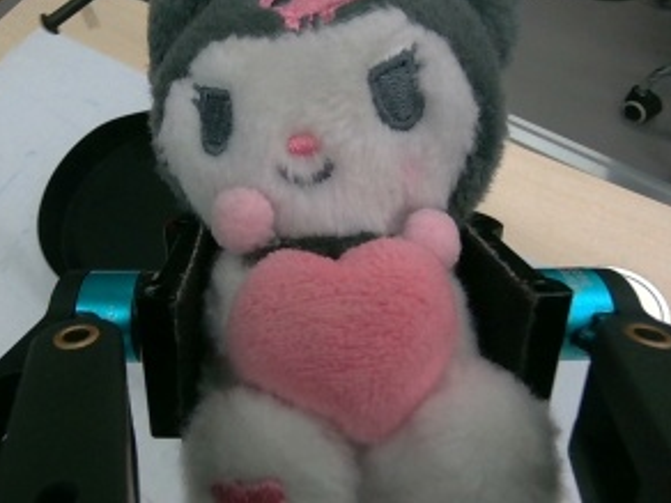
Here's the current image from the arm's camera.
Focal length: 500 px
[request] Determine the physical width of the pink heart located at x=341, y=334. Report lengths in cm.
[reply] 3.0 cm
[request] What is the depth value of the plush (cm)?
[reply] 7.5 cm
